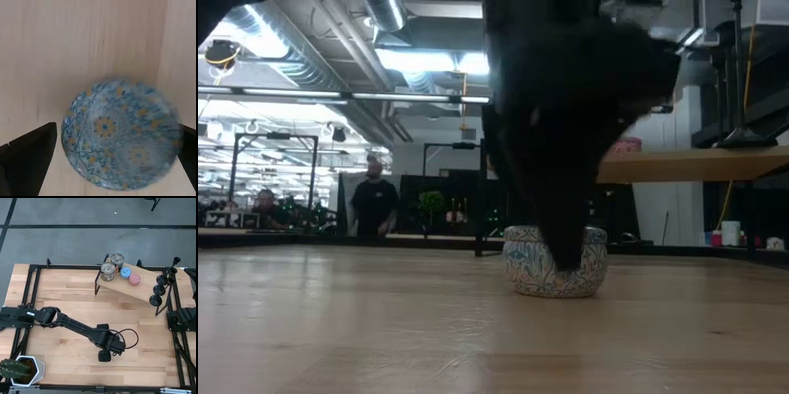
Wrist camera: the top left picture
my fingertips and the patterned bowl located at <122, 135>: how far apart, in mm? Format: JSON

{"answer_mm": 17}

